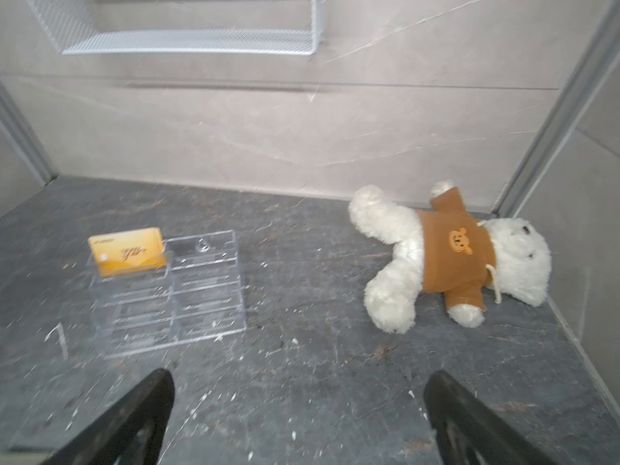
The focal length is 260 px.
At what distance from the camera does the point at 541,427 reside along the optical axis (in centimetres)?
31.3

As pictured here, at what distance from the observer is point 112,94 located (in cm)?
56.2

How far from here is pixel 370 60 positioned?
0.46m

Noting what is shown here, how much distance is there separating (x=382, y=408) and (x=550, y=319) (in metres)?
0.30

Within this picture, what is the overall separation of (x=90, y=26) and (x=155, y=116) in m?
0.17

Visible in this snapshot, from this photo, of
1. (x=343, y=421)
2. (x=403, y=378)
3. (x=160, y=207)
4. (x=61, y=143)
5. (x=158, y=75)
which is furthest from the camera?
(x=61, y=143)

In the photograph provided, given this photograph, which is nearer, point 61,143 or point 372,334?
point 372,334

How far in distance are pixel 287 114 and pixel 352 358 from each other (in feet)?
1.44

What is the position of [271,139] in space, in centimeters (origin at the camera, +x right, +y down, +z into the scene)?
(-8.6, -19.2, 57.4)

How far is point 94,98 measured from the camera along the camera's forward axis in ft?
1.88

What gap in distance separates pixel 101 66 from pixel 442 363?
0.80 meters

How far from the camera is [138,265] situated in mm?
364

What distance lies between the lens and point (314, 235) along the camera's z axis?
0.53m

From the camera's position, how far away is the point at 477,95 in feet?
1.56

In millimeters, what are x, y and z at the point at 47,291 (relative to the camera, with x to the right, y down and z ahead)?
(-441, 93, 424)

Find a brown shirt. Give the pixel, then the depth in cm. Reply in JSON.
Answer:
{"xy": [452, 254], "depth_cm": 38.5}

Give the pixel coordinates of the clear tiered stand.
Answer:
(171, 297)

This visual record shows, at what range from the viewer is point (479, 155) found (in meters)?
0.54

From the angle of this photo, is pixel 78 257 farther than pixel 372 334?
Yes
